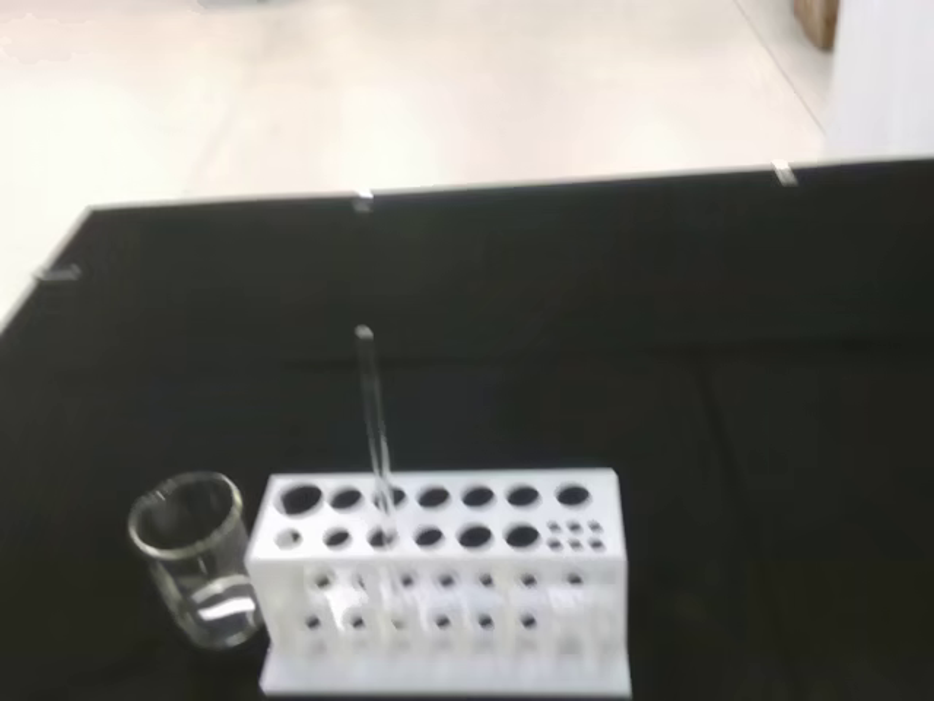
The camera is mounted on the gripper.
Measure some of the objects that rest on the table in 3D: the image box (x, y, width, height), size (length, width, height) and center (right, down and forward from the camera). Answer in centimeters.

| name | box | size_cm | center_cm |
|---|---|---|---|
| clear glass beaker | [128, 472, 135, 178] | [6.7, 6.6, 9.8] | [-17.4, 14.1, 59.3] |

